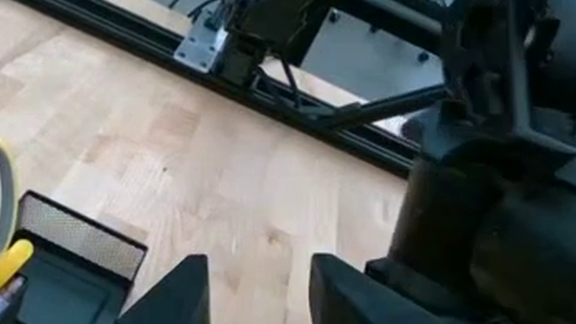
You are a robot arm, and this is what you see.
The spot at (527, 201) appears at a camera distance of 0.201 m.
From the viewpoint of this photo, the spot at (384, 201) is 0.690 m away.
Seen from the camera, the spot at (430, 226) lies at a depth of 0.240 m.
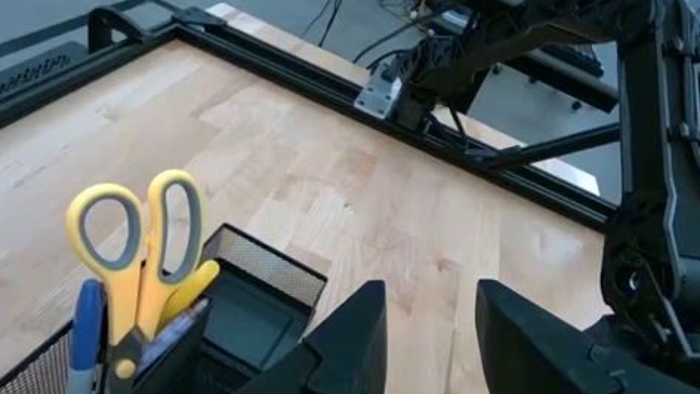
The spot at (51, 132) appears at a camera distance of 0.501 m.
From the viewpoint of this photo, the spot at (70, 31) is 2.164 m away.
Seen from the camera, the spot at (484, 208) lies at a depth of 0.651 m.
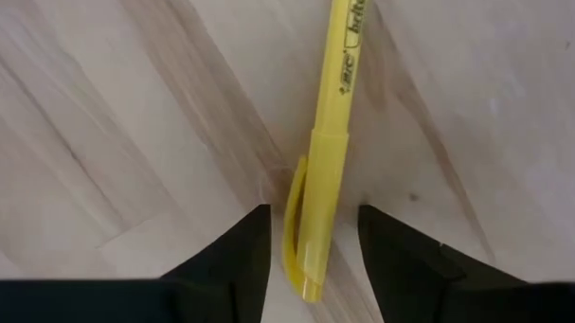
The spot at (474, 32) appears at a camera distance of 0.084 m.
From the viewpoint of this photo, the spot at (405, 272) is 0.072 m away.
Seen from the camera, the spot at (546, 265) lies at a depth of 0.102 m.
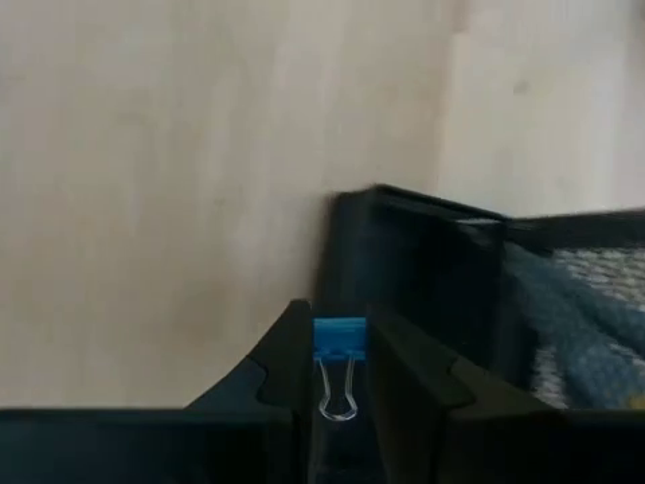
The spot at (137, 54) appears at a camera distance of 0.144 m.
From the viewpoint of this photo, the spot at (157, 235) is 0.147 m away.
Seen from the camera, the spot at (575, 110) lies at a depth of 0.206 m.
